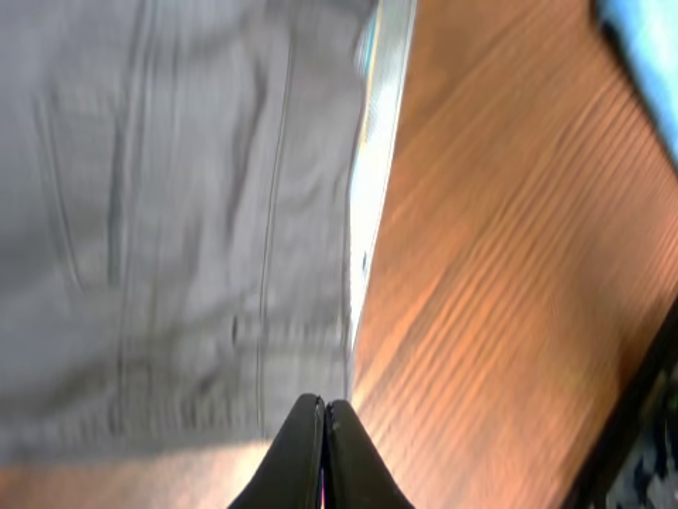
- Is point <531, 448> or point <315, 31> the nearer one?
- Point <315, 31>
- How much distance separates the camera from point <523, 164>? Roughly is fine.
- About 33 cm
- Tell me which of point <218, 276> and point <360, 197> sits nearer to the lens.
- Point <218, 276>
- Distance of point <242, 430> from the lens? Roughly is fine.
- About 23 cm
